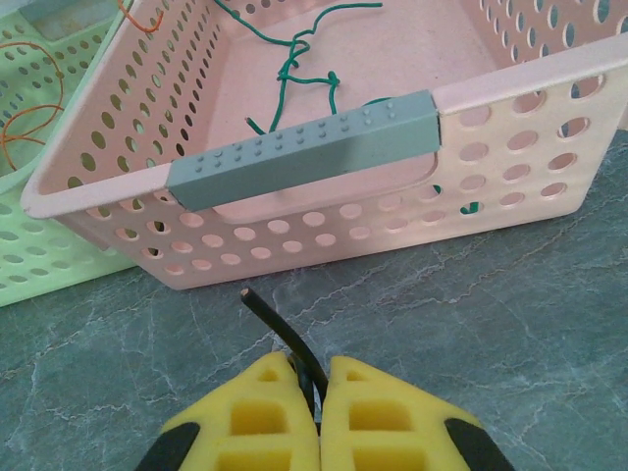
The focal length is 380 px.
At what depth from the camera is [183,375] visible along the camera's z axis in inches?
6.73

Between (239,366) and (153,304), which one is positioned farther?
(153,304)

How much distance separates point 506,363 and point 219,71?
0.965 ft

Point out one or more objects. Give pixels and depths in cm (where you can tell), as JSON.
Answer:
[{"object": "pink basket", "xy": [510, 88], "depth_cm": 9.4}, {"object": "black cable", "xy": [275, 319]}]

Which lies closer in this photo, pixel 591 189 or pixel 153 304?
pixel 591 189

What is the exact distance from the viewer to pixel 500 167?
127mm

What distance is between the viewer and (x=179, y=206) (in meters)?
0.135

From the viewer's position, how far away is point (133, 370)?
0.593ft

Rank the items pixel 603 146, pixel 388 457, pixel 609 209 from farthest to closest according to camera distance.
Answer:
pixel 609 209 > pixel 603 146 > pixel 388 457

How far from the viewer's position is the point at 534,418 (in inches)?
4.81

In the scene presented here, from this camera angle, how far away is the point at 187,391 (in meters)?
0.166

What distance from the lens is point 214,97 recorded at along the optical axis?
296mm

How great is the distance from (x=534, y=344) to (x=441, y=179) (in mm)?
67

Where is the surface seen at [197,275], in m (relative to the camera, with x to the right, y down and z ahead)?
(-0.057, 0.020, 0.182)

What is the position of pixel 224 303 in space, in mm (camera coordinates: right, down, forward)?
(-46, 35, 187)

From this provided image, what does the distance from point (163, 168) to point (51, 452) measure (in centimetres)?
14.6

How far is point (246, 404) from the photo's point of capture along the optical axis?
0.233 ft

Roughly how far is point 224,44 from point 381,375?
1.102 feet
